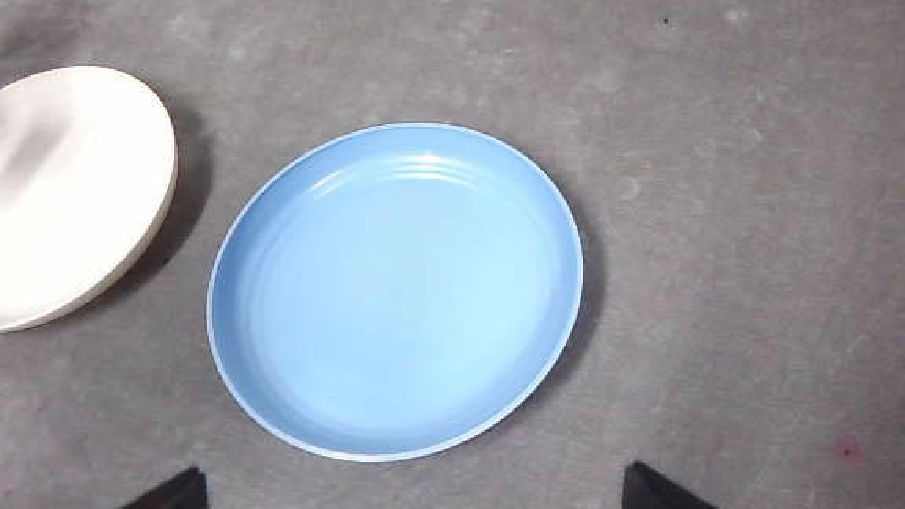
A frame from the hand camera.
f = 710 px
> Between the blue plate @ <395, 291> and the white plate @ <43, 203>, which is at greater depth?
The white plate.
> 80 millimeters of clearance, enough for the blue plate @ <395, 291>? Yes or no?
No.
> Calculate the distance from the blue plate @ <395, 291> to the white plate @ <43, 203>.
9.5 inches.
